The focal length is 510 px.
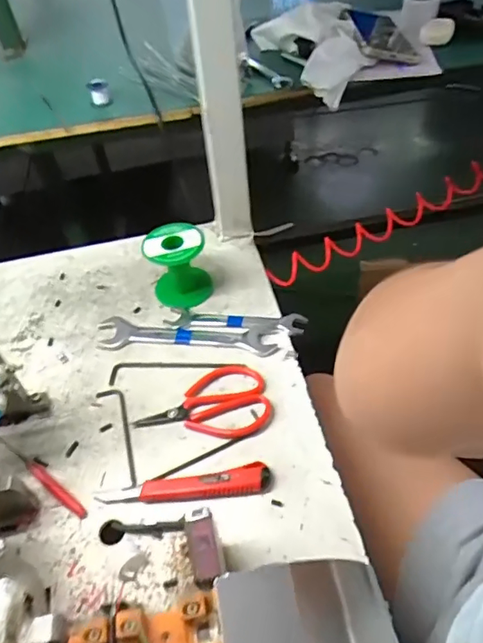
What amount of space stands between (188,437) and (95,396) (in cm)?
11.2

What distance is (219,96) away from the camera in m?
0.518

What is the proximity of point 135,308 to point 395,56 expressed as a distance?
0.463 meters

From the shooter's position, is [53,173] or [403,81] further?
[53,173]

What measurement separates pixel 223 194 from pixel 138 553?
40.1 centimetres

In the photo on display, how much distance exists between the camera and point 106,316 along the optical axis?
59.0cm

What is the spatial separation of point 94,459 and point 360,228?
1.032 meters

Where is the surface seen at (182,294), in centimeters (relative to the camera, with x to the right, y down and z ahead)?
(-7.0, -3.2, 61.0)

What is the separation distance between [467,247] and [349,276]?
62.7cm

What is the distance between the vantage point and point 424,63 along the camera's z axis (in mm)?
669

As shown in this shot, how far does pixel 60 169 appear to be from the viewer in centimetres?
180.3

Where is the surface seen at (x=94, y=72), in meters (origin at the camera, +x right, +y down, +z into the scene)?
(-0.210, -0.357, 0.736)

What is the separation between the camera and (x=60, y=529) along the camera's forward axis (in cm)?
43.8

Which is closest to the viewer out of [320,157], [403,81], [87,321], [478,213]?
[87,321]

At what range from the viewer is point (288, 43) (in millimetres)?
689

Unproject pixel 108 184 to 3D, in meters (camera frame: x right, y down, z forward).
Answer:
(-0.477, -0.493, 1.849)

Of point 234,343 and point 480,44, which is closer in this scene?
point 234,343

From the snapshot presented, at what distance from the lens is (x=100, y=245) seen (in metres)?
0.681

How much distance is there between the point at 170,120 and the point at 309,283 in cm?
91.6

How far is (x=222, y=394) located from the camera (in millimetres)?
510

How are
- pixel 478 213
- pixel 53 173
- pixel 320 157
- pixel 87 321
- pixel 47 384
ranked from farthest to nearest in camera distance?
pixel 320 157
pixel 53 173
pixel 478 213
pixel 87 321
pixel 47 384

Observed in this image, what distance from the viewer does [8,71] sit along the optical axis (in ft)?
2.573
